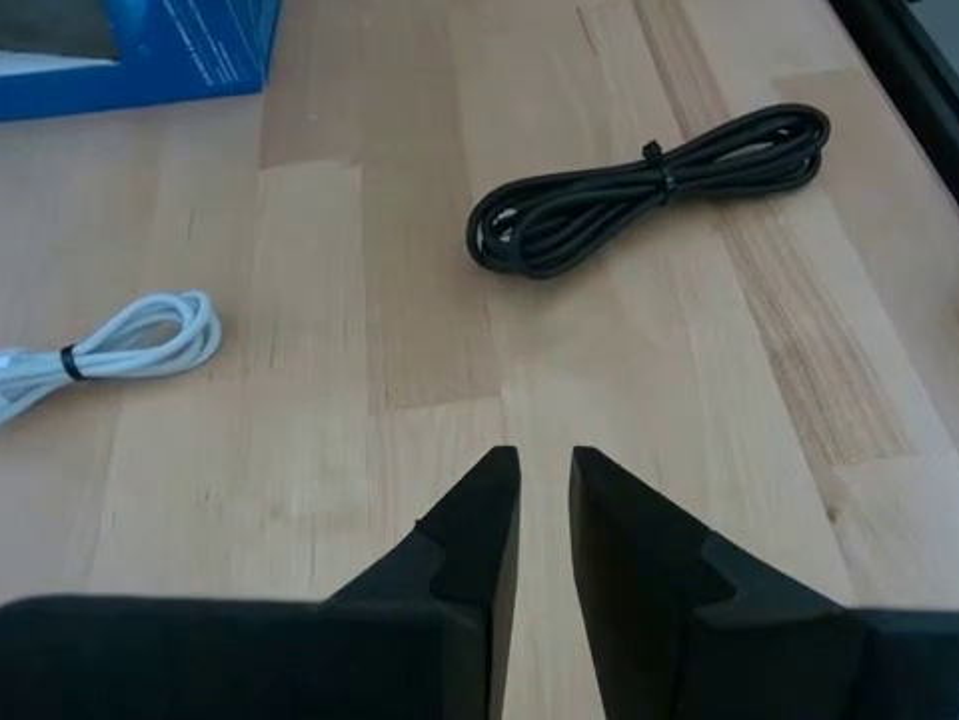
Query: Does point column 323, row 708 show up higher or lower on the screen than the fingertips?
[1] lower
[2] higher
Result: 1
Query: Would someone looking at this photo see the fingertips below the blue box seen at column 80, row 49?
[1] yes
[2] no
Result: 1
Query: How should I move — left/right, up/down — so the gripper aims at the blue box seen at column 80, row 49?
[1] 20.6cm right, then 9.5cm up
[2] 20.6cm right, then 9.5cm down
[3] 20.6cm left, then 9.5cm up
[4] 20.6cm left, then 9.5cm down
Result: 3
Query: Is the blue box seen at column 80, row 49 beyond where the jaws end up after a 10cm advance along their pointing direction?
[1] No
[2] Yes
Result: 2
